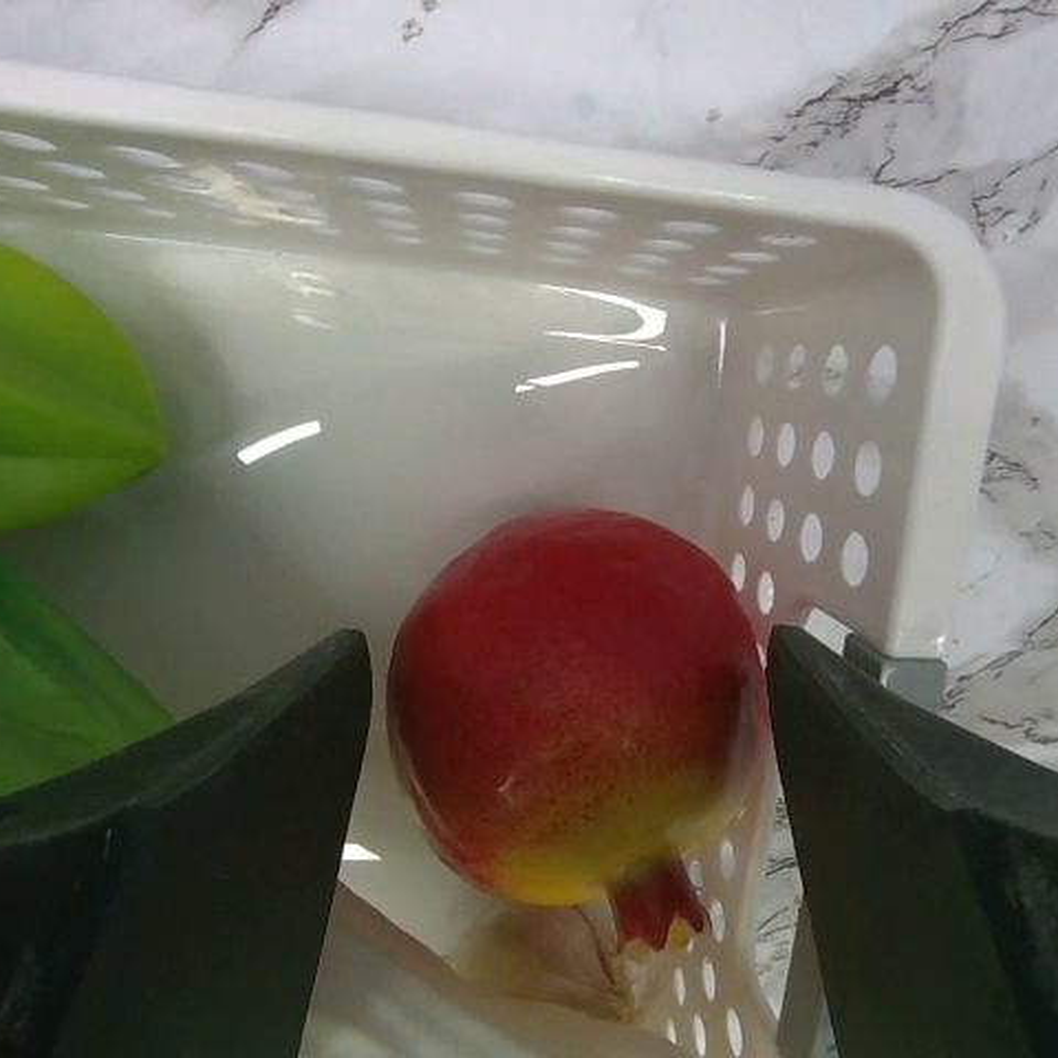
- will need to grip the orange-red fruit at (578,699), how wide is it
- about 6.6 centimetres
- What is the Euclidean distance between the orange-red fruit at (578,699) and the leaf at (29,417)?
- about 10.0 centimetres
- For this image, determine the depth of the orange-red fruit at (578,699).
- about 13.5 centimetres
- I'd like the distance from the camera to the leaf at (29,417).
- about 13.9 centimetres
